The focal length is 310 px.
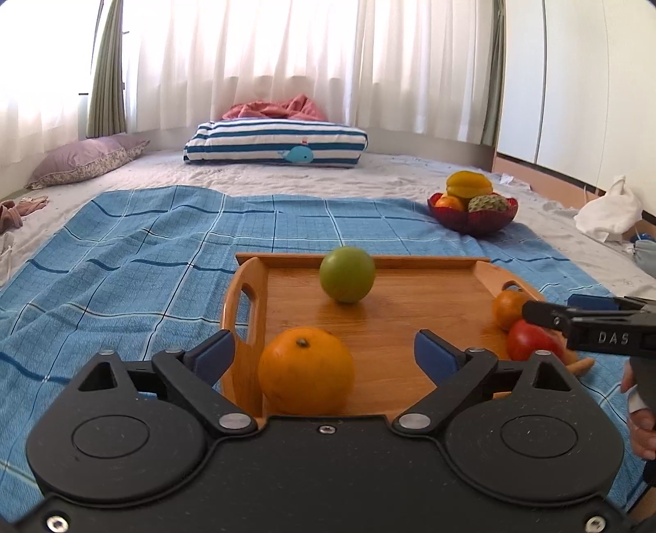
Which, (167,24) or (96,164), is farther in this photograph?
(167,24)

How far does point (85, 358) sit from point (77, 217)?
360 millimetres

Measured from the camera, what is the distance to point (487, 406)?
0.198ft

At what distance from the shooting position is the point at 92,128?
1.115 metres

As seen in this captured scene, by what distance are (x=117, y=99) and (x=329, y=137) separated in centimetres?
119.7

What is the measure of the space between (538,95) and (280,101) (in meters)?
1.341

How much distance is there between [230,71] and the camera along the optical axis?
135.8 centimetres

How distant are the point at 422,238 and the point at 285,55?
1.390 meters

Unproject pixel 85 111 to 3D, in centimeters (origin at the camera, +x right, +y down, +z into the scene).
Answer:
(-125.1, -75.7, 106.8)

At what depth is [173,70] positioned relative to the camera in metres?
1.276

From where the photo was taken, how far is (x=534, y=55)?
100.9 cm

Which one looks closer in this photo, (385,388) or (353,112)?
(385,388)

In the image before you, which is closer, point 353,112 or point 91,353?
point 91,353

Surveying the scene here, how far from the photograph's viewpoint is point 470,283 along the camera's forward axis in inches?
15.40

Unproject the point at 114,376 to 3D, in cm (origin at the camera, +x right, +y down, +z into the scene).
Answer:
(-6.2, 3.5, 6.9)

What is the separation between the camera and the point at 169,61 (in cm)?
124.2

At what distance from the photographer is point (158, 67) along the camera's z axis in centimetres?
124.3

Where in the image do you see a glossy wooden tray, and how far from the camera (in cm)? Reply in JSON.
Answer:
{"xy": [410, 312], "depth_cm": 32.4}
